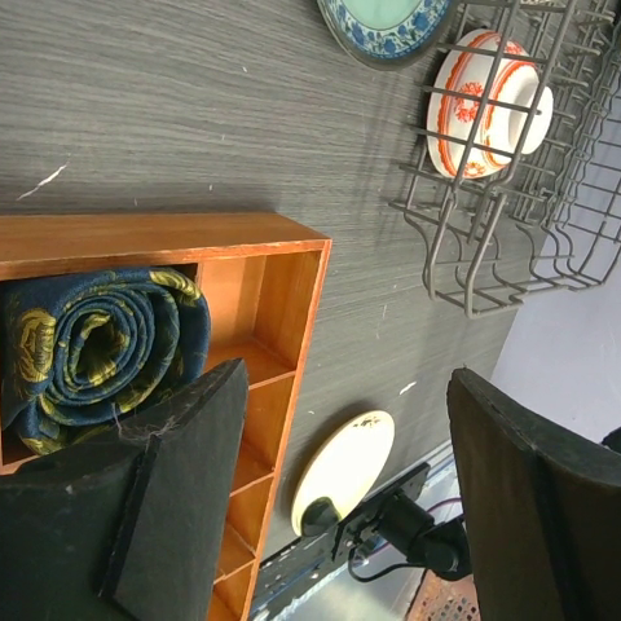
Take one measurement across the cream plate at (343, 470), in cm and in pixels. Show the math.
Real size ≈ 15.0 cm
Edge pixels: (302, 536), (380, 411)
Size in the image = √((380 - 302)² + (536 - 411)²) = 147 px
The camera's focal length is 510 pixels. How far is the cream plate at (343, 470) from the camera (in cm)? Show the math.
Depth = focal length × real size / size in the image = 510 × 15.0 / 147 = 52.0 cm
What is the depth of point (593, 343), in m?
0.779
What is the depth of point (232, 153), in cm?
27.6
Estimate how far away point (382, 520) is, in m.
0.665
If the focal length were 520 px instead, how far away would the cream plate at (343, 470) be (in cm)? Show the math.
Depth = focal length × real size / size in the image = 520 × 15.0 / 147 = 53.1 cm
